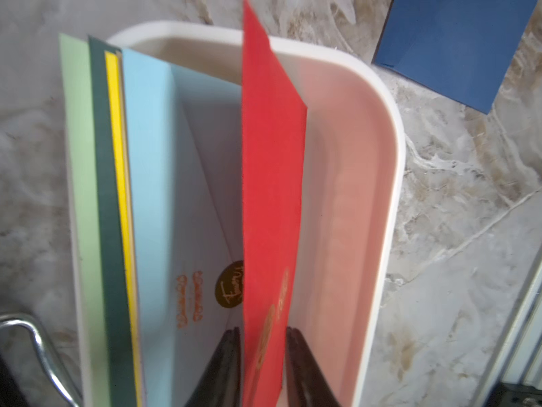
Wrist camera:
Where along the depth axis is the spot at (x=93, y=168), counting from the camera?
About 9 cm.
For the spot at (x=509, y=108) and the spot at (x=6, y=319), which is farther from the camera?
The spot at (x=509, y=108).
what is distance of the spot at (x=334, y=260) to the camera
About 16 cm.
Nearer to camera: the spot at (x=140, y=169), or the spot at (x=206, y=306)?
The spot at (x=140, y=169).
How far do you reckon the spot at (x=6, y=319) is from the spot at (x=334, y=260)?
About 25 cm.
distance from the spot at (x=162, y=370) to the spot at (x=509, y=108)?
About 31 cm.
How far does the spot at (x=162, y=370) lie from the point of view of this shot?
About 12 cm.
